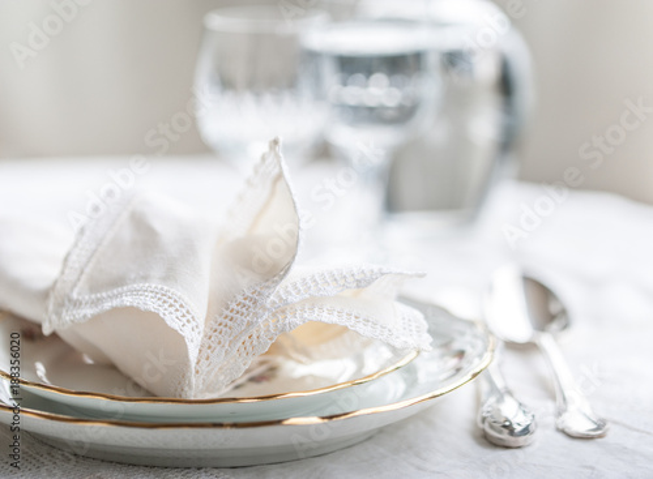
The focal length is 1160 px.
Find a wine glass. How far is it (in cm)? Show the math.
Position in the image: (374, 97)
Endpoints: (371, 230), (379, 18)
Size in the image = sqrt((379 - 371)^2 + (230 - 18)^2) = 212 px
Physical size: about 16.2 cm
Distance from the camera = focal length * physical size / size in the image = 1160 * 16.2 / 212 = 88.6 cm
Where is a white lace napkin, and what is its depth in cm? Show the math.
Position in the image: (210, 290)
Endpoints: (51, 293), (412, 274)
Size in the image = sqrt((412 - 51)^2 + (293 - 274)^2) = 361 px
Physical size: about 17.5 cm
Distance from the camera = focal length * physical size / size in the image = 1160 * 17.5 / 361 = 56.2 cm
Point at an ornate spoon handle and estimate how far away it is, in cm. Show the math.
Position in the image: (570, 396)
Endpoints: (541, 333), (589, 437)
Size in the image = sqrt((589 - 541)^2 + (437 - 333)^2) = 115 px
Physical size: about 5.8 cm
Distance from the camera = focal length * physical size / size in the image = 1160 * 5.8 / 115 = 58.5 cm
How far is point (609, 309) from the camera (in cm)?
75.2
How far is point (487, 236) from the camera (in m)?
0.94
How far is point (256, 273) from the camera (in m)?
0.56
